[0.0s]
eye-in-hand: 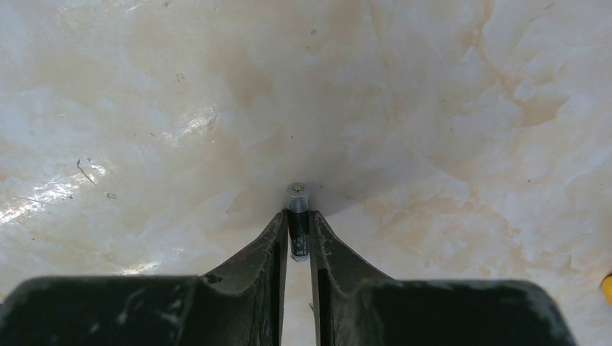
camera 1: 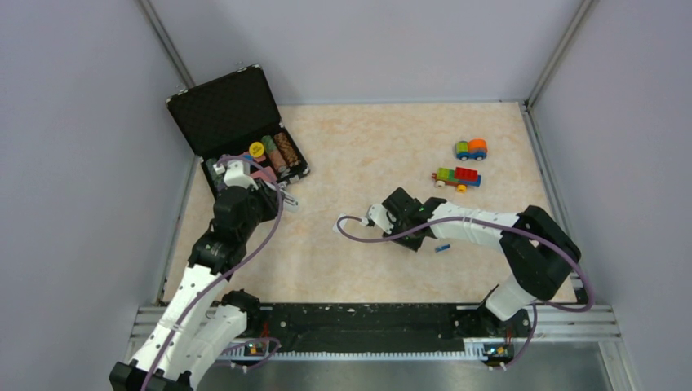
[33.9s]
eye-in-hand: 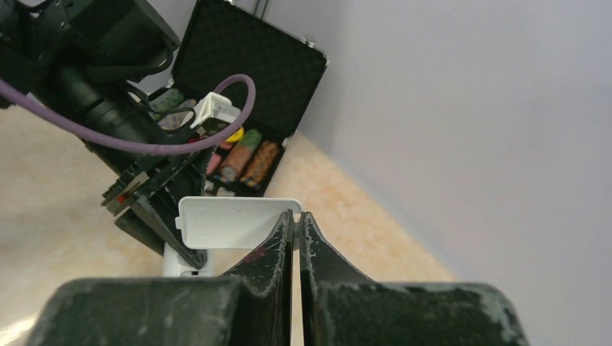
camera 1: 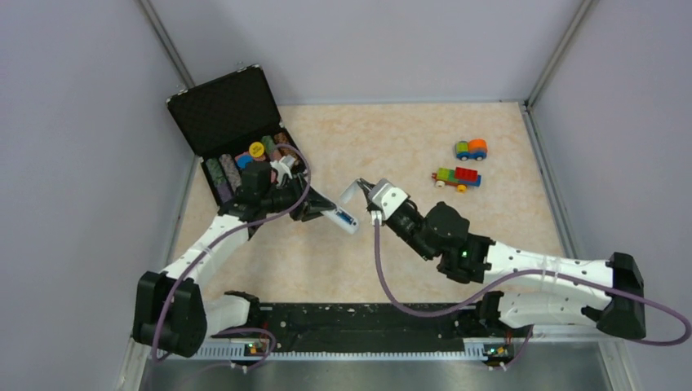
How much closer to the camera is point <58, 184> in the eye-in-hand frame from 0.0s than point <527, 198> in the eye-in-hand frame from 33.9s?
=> 444 mm.
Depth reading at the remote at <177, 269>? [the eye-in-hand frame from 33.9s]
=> 266 mm.
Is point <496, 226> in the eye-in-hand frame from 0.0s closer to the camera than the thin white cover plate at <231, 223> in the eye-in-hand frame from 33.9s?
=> No.
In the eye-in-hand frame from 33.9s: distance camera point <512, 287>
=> 630 mm.
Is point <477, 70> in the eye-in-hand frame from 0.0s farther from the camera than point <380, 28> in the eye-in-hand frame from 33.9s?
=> No.
